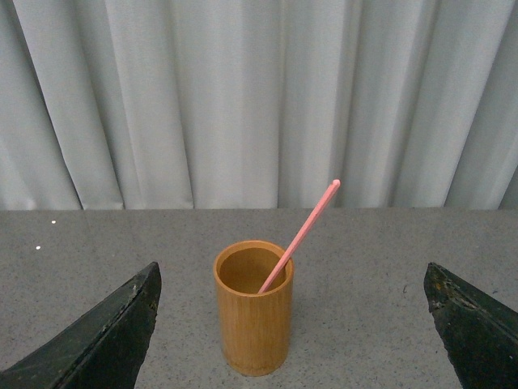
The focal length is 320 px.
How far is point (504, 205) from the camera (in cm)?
68.3
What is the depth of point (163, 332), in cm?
40.2
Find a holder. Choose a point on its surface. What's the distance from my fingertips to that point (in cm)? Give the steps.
Where the fingertips would meet: pixel (284, 270), depth: about 10.0 cm
Holder: pixel (252, 317), depth: about 30.5 cm
Ahead = object depth - fingertip depth = 30.5 - 10.0 = 20.5 cm
Right of the fingertips: about -1.4 cm
Down from the fingertips: about 9.0 cm
Straight-line distance = sqrt(ahead^2 + right^2 + down^2) = sqrt(20.5^2 + (-1.4)^2 + 9.0^2) = 22.4 cm
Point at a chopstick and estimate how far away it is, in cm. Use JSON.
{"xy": [301, 235], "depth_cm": 31.2}
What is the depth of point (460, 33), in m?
0.53
